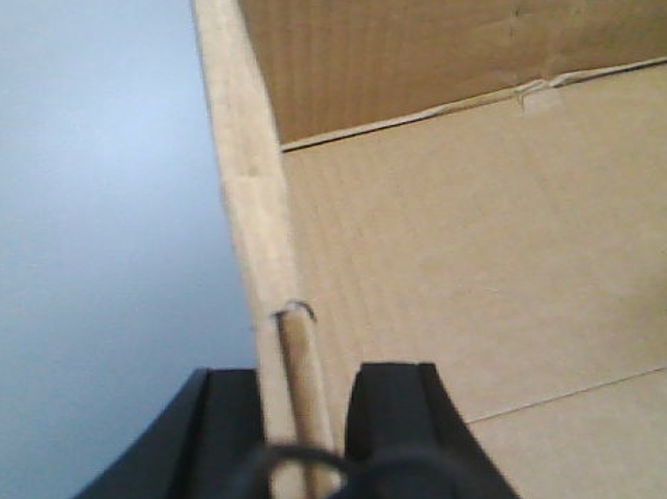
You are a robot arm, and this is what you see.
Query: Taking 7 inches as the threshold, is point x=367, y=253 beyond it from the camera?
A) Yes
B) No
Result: A)
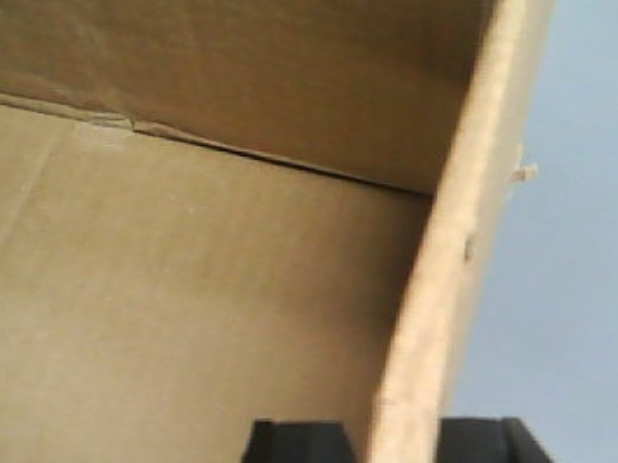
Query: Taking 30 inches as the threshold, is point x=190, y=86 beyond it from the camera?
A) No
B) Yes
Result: A)
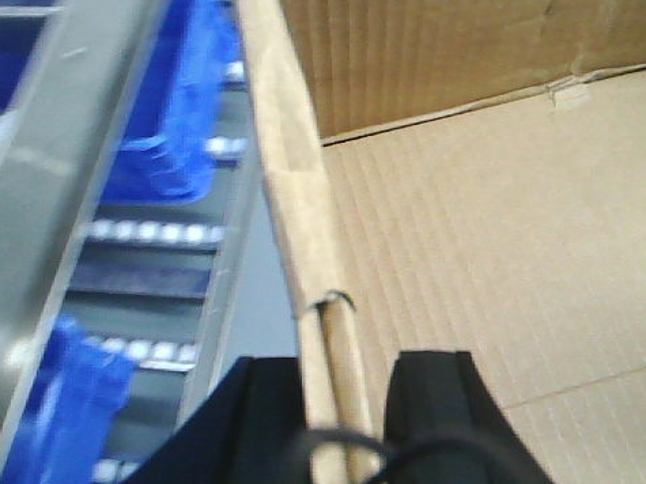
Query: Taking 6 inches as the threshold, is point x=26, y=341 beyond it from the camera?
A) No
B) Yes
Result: B)
